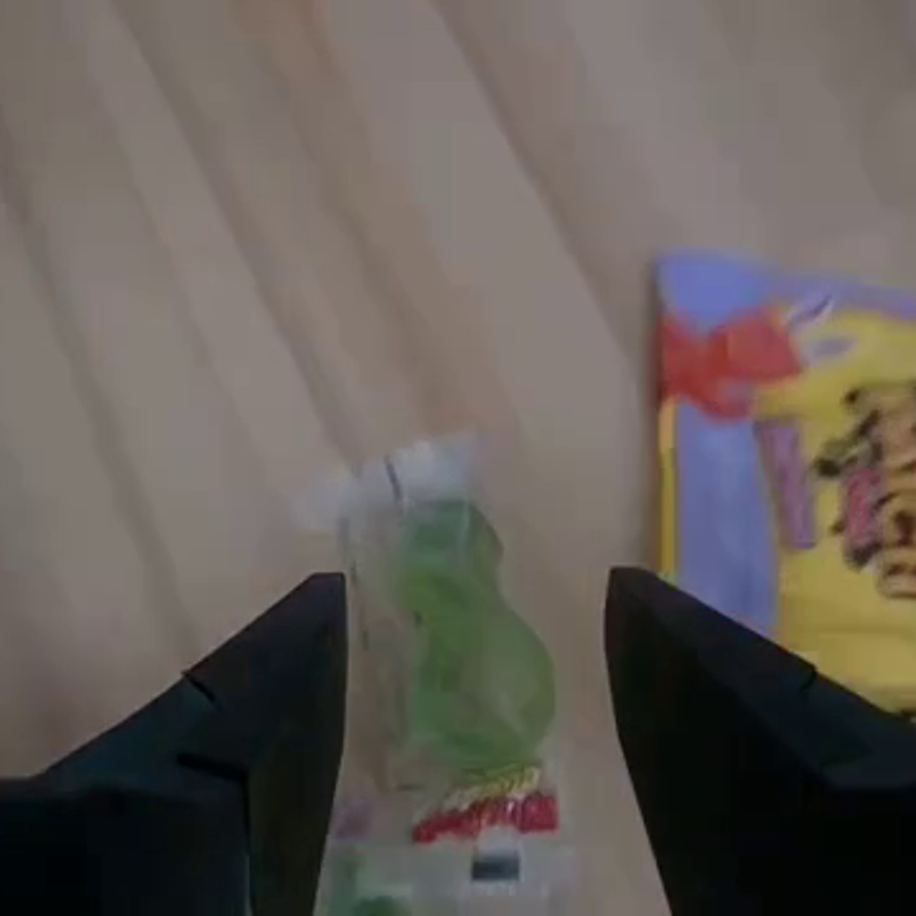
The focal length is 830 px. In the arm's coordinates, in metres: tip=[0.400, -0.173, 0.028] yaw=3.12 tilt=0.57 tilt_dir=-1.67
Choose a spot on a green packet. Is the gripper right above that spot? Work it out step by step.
Green packet: at (449, 624)
Spot straight below the gripper: (432, 610)
Gap right in the image: about 0.003 m
Gap up in the image: about -0.002 m
Image right, in the arm's axes = (cos(yaw), sin(yaw)) = (cos(3.12), sin(3.12)) = (-1.000, 0.022)
Image up, in the arm's axes = (-sin(yaw), cos(yaw)) = (-0.022, -1.000)
Move = gap right * image right + gap up * image up = 0.003 * (-1.000, 0.022) + (-0.002) * (-0.022, -1.000) = (-0.003, 0.002) m
Target = tip + move = (0.400, -0.173) + (-0.003, 0.002) = (0.397, -0.171) m
Distance to move = sqrt((-0.003)^2 + 0.002^2) = 0.004 m
Lined up (within 0.02 m)? 0.004 < 0.02, so yes
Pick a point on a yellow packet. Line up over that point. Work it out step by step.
Yellow packet: at (907, 545)
Spot straight below the gripper: (432, 610)
Gap right in the image: about 0.081 m
Gap up in the image: about 0.012 m
Image right, in the arm's axes = (cos(yaw), sin(yaw)) = (cos(3.12), sin(3.12)) = (-1.000, 0.022)
Image up, in the arm's axes = (-sin(yaw), cos(yaw)) = (-0.022, -1.000)
Move = gap right * image right + gap up * image up = 0.081 * (-1.000, 0.022) + 0.012 * (-0.022, -1.000) = (-0.081, -0.010) m
Target = tip + move = (0.400, -0.173) + (-0.081, -0.010) = (0.319, -0.183) m
Distance to move = sqrt((-0.081)^2 + (-0.010)^2) = 0.082 m
Lined up already (within 0.02 m)? 0.082 >= 0.02, so no
